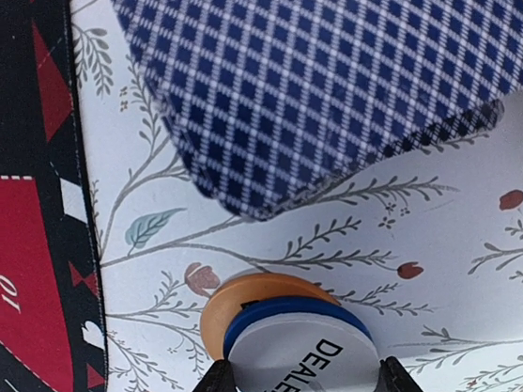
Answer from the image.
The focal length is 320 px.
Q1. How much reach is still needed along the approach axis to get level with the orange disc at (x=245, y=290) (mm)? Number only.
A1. 10

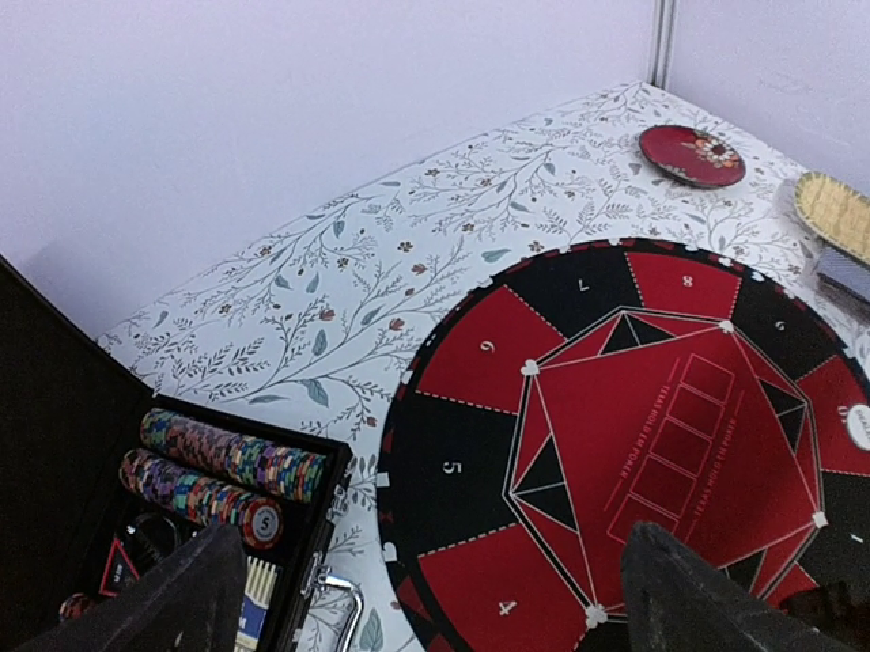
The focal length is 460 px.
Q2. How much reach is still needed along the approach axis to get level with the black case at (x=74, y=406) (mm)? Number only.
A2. 186

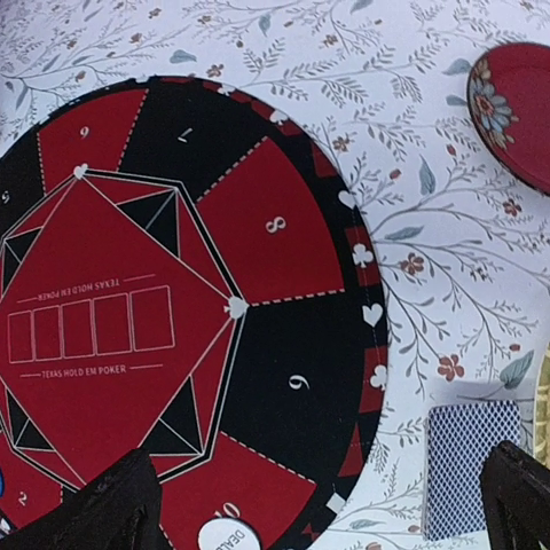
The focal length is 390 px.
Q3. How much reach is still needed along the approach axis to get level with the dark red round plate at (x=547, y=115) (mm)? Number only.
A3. 236

